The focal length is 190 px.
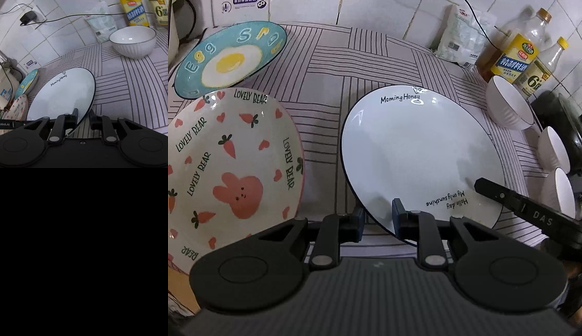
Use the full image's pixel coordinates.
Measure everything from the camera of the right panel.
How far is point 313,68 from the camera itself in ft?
0.816

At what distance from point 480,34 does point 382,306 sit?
452mm

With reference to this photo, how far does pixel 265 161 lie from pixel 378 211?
11.7 centimetres

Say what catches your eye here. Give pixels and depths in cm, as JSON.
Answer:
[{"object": "white plate", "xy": [416, 155], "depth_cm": 21.1}, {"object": "bunny plate", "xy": [233, 165], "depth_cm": 15.5}]

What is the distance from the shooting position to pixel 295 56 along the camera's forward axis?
25.1cm

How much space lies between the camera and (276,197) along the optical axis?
152 millimetres

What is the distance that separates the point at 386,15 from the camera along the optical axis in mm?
312

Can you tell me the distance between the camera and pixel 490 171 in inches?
8.29

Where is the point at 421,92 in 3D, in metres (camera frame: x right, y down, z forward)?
(0.061, -0.090, 0.242)

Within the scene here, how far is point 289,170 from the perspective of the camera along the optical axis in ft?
0.513

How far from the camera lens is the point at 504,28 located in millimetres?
303

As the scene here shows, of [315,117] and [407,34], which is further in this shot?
[407,34]

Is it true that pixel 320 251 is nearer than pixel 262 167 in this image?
Yes

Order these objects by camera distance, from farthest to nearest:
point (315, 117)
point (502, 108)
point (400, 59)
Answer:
point (400, 59) → point (502, 108) → point (315, 117)

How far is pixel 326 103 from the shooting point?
0.226 m

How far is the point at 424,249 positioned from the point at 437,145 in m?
0.179

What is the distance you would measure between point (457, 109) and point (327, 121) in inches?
6.67

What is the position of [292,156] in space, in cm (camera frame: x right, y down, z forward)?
(-7.4, -0.3, 15.8)
